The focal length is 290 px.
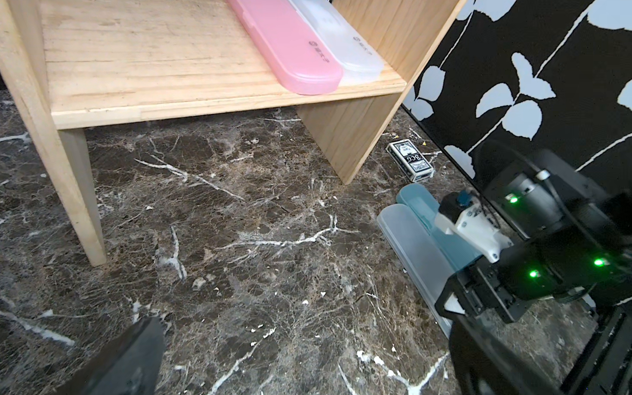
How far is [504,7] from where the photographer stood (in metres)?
0.608

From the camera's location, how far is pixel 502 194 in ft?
0.928

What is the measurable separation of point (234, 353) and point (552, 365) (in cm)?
47.7

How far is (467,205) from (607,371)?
14.99 inches

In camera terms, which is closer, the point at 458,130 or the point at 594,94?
the point at 594,94

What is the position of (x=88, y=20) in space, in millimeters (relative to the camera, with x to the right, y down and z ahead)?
(-202, -148, 240)

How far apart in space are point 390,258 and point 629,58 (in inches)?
20.91

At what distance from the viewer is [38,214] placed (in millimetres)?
340

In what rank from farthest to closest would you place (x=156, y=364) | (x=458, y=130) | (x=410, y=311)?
(x=458, y=130) > (x=410, y=311) > (x=156, y=364)

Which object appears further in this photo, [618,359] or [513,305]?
[618,359]

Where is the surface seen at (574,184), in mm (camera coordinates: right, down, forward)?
(228, -12, 260)

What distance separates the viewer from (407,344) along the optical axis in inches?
16.13

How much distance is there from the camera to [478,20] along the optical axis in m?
0.654

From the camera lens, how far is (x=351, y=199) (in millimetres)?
522

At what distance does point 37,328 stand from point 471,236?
0.470 metres

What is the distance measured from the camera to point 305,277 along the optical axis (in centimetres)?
41.2

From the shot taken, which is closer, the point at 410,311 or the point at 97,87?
the point at 97,87

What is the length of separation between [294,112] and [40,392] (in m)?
0.514

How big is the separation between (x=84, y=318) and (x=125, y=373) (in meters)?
0.301

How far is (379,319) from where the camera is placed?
416 millimetres

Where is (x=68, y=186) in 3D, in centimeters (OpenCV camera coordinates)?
(-20.0, -0.9, 22.9)

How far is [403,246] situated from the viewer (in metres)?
0.481

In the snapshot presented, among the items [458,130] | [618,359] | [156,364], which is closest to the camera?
[156,364]
